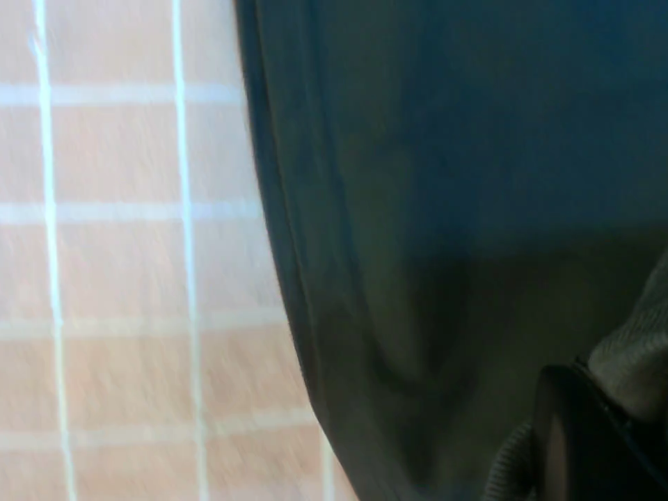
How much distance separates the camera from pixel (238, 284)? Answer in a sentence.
The distance from the camera to pixel (238, 284) is 23.7 centimetres.
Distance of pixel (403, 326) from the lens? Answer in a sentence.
The image puts pixel (403, 326) at a depth of 23.7 centimetres.
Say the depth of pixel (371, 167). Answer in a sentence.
In this image, the depth of pixel (371, 167) is roughly 23.5 centimetres.
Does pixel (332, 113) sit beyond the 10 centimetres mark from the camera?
Yes
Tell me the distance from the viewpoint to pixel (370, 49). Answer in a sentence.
Along the camera's viewing axis, pixel (370, 49) is 23.0 centimetres out.
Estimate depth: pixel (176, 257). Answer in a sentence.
Measured from the camera, pixel (176, 257) is 23.3 centimetres away.
